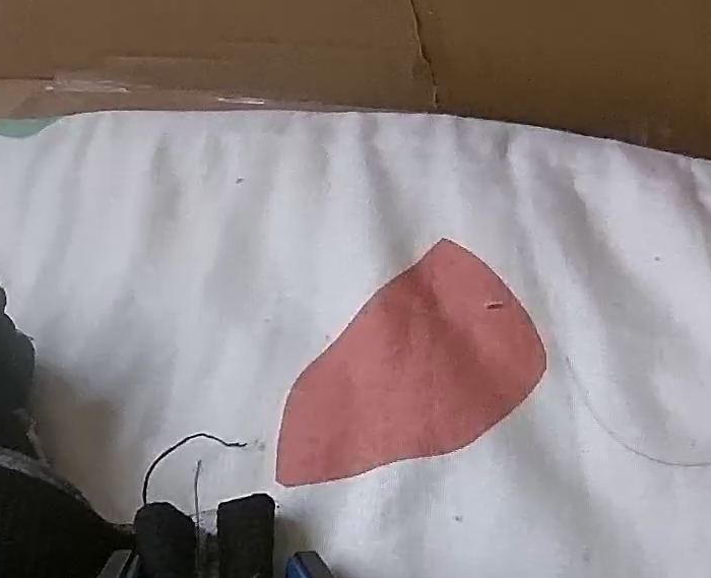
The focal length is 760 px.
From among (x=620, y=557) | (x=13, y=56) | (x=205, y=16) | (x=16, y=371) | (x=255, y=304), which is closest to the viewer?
(x=620, y=557)

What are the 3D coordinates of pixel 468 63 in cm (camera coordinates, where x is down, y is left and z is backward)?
(-7.9, -4.1, -25.6)

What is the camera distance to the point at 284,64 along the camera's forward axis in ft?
0.965

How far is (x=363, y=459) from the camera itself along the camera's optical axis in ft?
0.559

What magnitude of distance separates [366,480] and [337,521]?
0.039ft

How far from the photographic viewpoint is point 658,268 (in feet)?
0.625

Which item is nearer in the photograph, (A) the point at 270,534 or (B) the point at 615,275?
(A) the point at 270,534

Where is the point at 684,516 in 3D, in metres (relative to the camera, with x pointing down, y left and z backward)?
(0.046, -0.072, -0.147)

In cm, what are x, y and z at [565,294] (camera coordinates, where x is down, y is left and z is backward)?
(0.0, -5.5, -19.2)

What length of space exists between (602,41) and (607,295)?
88mm

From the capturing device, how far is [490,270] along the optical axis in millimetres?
201

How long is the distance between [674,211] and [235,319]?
0.129 metres

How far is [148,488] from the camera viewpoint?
17.1cm

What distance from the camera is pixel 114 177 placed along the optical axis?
0.862 ft

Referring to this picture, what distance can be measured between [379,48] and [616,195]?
0.107m

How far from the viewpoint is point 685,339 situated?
17.5cm

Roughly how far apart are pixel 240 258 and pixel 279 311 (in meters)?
0.027

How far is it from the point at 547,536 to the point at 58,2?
1.034 feet

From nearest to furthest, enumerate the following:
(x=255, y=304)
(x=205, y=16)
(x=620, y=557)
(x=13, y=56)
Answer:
1. (x=620, y=557)
2. (x=255, y=304)
3. (x=205, y=16)
4. (x=13, y=56)

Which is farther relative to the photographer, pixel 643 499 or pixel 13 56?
pixel 13 56

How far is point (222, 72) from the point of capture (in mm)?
310

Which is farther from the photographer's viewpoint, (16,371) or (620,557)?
(16,371)

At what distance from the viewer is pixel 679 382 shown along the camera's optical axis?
0.168 metres
